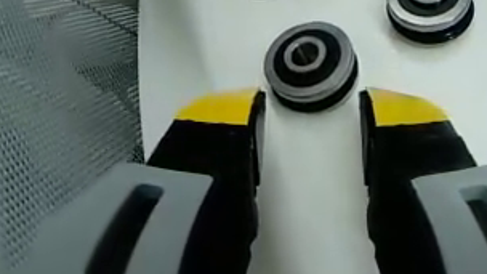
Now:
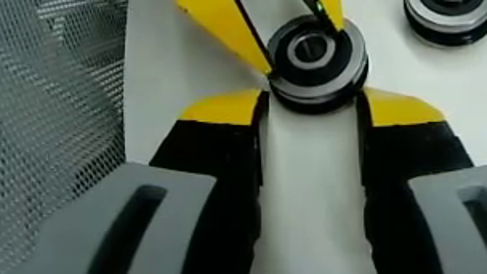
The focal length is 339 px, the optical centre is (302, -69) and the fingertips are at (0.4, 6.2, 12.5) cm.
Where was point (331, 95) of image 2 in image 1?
[324, 93]
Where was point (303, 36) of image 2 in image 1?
[297, 42]
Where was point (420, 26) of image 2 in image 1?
[402, 27]
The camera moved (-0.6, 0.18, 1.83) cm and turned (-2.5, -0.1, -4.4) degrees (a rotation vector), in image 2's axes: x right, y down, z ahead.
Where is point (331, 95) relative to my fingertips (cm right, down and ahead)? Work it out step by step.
In image 1: (324, 93)
Lens distortion: significant, but it mostly cancels in the depth
With the camera's turn undone = (324, 93) rotated by (2.5, 0.1, 4.4) degrees = (312, 76)
Disparity in x = 312 - 331 = -19 px
Pixels from centre = 312 - 302 = 10 px
Depth = (focal length * move right - pixels from centre * move ahead) / disparity = (339 * (-0.6) - 10 * 1.83) / (-19) = (-203.4 - 18.3) / (-19) = -221.7 / (-19) = 11.7 cm
Right of the camera ≈ 1.1 cm
Down from the camera ≈ 6.2 cm
Offset = (right, down, depth) - fingertips = (1.1, 6.2, 11.7) - (0.4, 6.2, 12.5) = (0.7, 0.0, -0.8) cm
Is that point where the fingertips would close? yes
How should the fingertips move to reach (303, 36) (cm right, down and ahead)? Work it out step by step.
In image 1: (297, 42)
Lens distortion: small
With the camera's turn undone = (297, 42) rotated by (2.5, 0.1, 4.4) degrees = (290, 25)
Disparity in x = 290 - 303 = -13 px
Pixels from centre = 290 - 302 = -12 px
Depth = (focal length * move right - pixels from centre * move ahead) / disparity = (339 * (-0.6) - (-12) * 1.83) / (-13) = (-203.4 - (-21.96)) / (-13) = -181.44 / (-13) = 14.0 cm
Right of the camera = (x - centre x) * depth / focal length = (303 - 302) * 14.0 / 339 = 0.0 cm
Down from the camera = (y - centre y) * depth / focal length = (36 - (-69)) * 14.0 / 339 = 4.3 cm
Offset = (right, down, depth) - fingertips = (0.0, 4.3, 14.0) - (0.4, 6.2, 12.5) = (-0.4, -1.9, 1.5) cm
Is that point where the fingertips would close? maybe
